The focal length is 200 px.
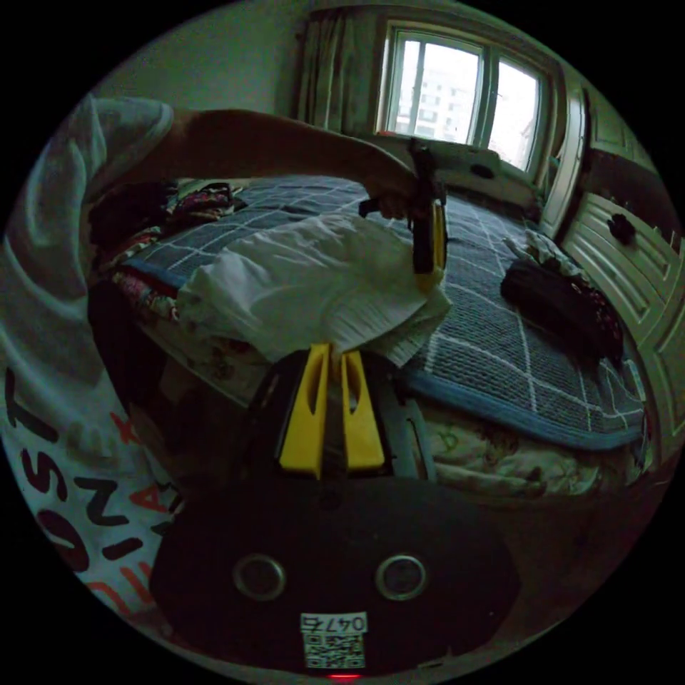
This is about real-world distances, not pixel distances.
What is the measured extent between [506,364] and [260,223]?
2.376 ft

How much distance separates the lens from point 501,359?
0.274 m

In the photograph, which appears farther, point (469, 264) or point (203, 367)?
point (469, 264)

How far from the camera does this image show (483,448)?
0.659 ft

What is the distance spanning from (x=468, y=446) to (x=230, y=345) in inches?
13.64

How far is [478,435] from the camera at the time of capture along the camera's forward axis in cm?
20.9

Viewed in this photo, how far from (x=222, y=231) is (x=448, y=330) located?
66.7 centimetres

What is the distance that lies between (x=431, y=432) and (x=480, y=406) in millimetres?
80

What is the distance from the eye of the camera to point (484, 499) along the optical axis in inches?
7.08

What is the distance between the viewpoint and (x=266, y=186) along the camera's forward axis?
98.8cm

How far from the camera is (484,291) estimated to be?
393 mm

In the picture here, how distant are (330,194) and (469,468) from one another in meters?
1.092

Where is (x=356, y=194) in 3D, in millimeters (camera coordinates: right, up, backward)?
(63, 766, -828)

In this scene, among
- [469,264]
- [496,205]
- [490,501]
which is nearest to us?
[490,501]

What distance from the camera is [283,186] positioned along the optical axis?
0.951 m

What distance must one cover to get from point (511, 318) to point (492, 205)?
6.353 feet

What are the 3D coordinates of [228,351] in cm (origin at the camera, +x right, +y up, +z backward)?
(-16.5, -0.4, -26.1)

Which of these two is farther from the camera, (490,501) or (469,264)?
(469,264)

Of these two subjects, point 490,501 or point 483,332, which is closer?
point 490,501

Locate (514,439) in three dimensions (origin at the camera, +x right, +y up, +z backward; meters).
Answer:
(0.236, -0.125, -0.201)

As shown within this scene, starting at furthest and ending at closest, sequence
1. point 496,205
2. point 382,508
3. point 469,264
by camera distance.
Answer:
point 496,205
point 469,264
point 382,508

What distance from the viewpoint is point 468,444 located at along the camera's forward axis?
0.206m

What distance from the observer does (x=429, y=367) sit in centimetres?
25.8
